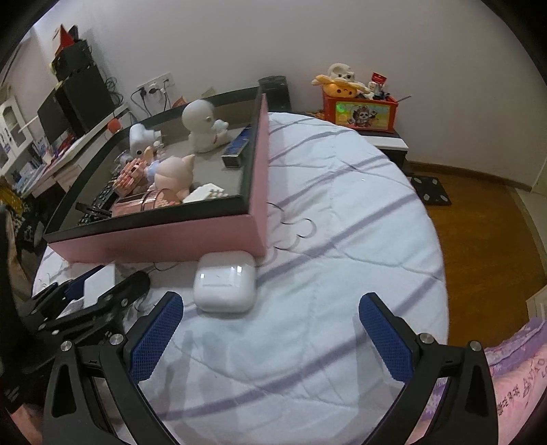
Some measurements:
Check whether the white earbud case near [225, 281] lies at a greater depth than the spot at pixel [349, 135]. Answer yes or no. No.
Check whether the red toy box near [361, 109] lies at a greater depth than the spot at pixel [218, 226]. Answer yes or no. Yes.
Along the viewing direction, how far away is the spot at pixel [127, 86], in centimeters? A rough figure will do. 80 cm.
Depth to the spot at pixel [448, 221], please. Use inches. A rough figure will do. 35 in.
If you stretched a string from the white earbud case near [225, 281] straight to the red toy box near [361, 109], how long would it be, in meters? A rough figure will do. 0.91 m.
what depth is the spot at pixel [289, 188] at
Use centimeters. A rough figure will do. 19 cm.
